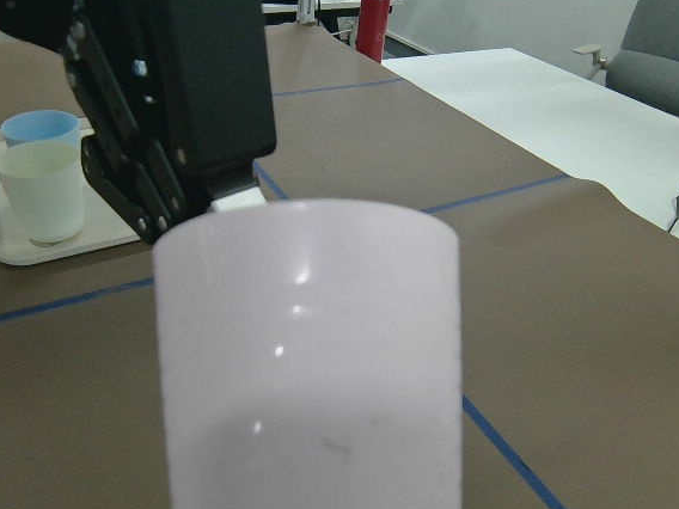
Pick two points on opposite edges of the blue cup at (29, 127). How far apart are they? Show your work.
Real span: about 8.1 cm
Edges: (0, 127), (79, 129)
Span in pixels = sqrt((79 - 0)^2 + (129 - 127)^2) = 79 px
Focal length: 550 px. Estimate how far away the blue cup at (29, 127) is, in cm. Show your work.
Depth = focal length * real span / span in pixels = 550 * 8.1 / 79 = 56.4 cm
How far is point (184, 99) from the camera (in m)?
0.151
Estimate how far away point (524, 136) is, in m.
1.131
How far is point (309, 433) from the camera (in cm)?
10.9
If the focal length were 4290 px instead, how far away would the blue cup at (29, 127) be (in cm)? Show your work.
Depth = focal length * real span / span in pixels = 4290 * 8.1 / 79 = 439.9 cm
